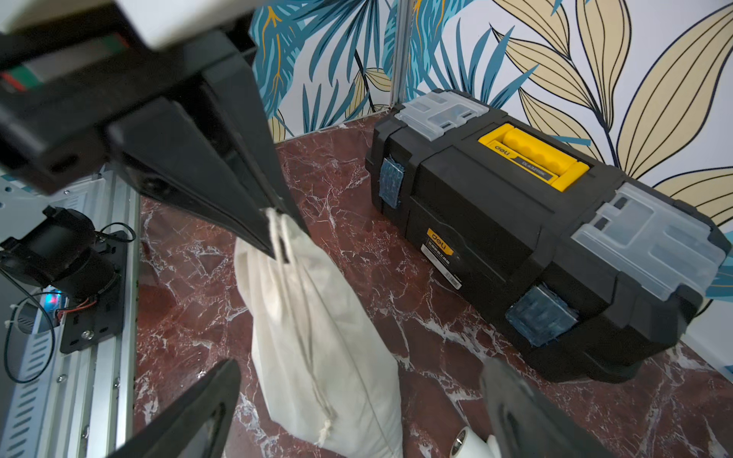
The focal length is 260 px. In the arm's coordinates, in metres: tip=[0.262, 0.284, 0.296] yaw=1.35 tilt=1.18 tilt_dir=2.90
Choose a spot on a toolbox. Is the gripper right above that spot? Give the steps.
Toolbox: pixel (584, 261)
Where the gripper would land: (355, 418)
Gap right in the picture: about 0.217 m
Gap up in the picture: about 0.114 m
Picture right, in the arm's axes = (cos(yaw), sin(yaw)) = (cos(1.35), sin(1.35)) = (0.219, 0.976)
Picture up, in the arm's axes = (-sin(yaw), cos(yaw)) = (-0.976, 0.219)
Move = gap right * picture right + gap up * picture up = 0.217 * (0.219, 0.976) + 0.114 * (-0.976, 0.219) = (-0.064, 0.237) m
Target = tip + move = (0.262, 0.284) + (-0.064, 0.237) = (0.198, 0.521) m
Length of the move = sqrt((-0.064)^2 + 0.237^2) = 0.245 m
Lined up (within 0.02 m)? 0.245 >= 0.02, so no
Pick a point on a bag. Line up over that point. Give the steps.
Bag: pixel (311, 333)
Where the gripper would land: (355, 418)
Gap right in the picture: about -0.025 m
Gap up in the picture: about 0.026 m
Picture right, in the arm's axes = (cos(yaw), sin(yaw)) = (cos(1.35), sin(1.35)) = (0.219, 0.976)
Picture up, in the arm's axes = (-sin(yaw), cos(yaw)) = (-0.976, 0.219)
Move = gap right * picture right + gap up * picture up = -0.025 * (0.219, 0.976) + 0.026 * (-0.976, 0.219) = (-0.031, -0.019) m
Target = tip + move = (0.262, 0.284) + (-0.031, -0.019) = (0.231, 0.265) m
Length of the move = sqrt((-0.031)^2 + (-0.019)^2) = 0.036 m
Lined up already (within 0.02 m)? 0.036 >= 0.02, so no
